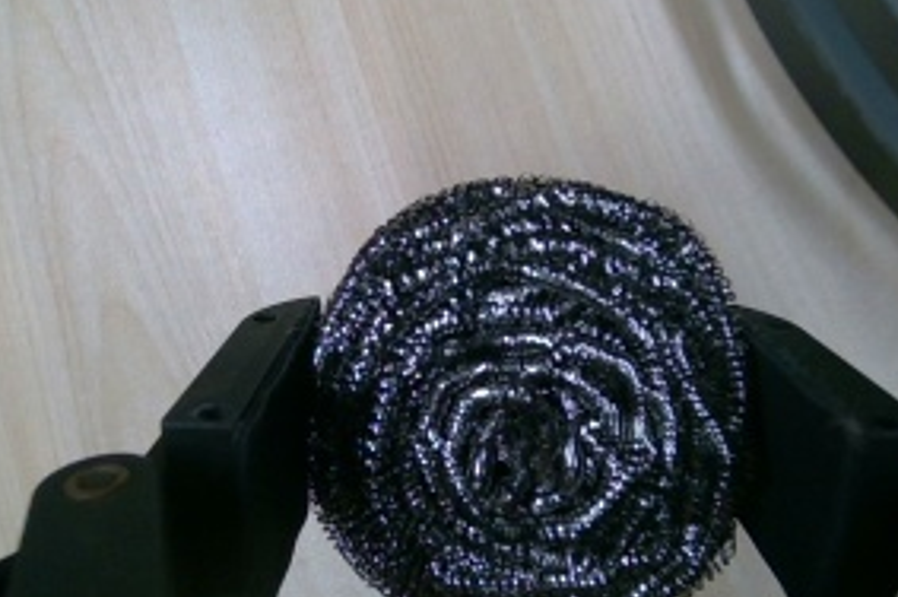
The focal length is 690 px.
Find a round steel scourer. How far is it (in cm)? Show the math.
Position in the image: (525, 446)
Edge pixels: (319, 406), (741, 422)
Size in the image = √((741 - 319)² + (422 - 406)²) = 422 px
Actual size ≈ 4.4 cm
Distance from the camera = focal length · actual size / size in the image = 690 · 4.4 / 422 = 7.2 cm
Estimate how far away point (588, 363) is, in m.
0.068
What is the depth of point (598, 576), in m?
0.071
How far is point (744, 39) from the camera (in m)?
0.154
